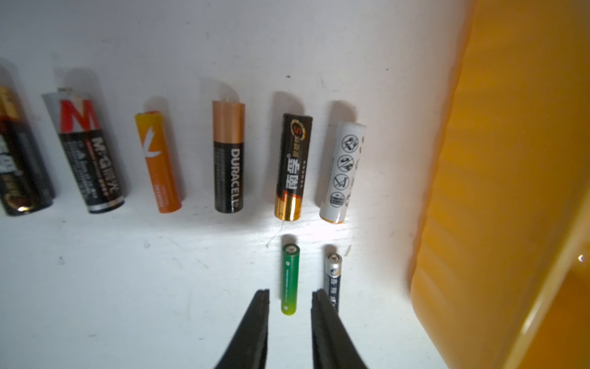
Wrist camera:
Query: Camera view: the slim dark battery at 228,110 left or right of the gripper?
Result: left
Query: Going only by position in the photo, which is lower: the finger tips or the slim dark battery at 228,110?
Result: the finger tips
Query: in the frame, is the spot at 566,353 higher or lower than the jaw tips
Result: lower
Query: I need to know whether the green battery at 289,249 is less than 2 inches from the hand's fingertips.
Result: yes
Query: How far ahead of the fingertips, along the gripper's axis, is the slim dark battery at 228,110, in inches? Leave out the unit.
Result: 1.0
